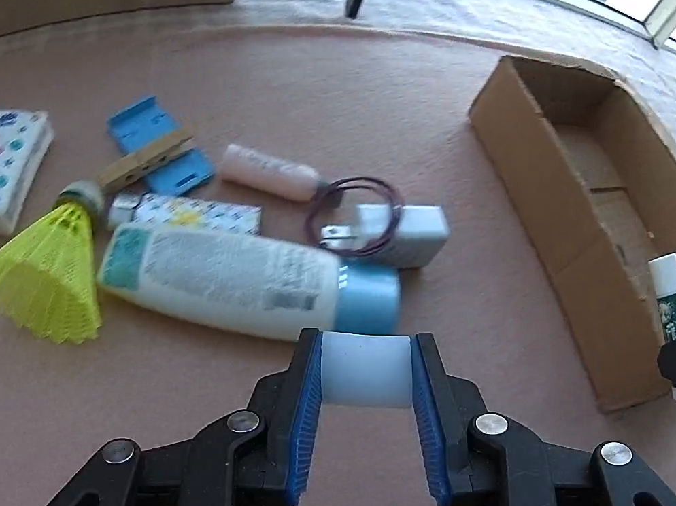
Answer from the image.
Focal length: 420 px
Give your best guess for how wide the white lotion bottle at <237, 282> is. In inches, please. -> roughly 1.8 inches
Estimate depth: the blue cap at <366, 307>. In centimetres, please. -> roughly 18.6 centimetres
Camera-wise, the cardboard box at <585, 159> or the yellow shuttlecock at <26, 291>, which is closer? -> the yellow shuttlecock
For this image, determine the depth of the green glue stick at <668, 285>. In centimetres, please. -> roughly 15.1 centimetres
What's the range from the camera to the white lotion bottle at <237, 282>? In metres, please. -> roughly 0.176 metres
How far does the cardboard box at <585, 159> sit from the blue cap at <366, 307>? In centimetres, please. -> roughly 27.8 centimetres
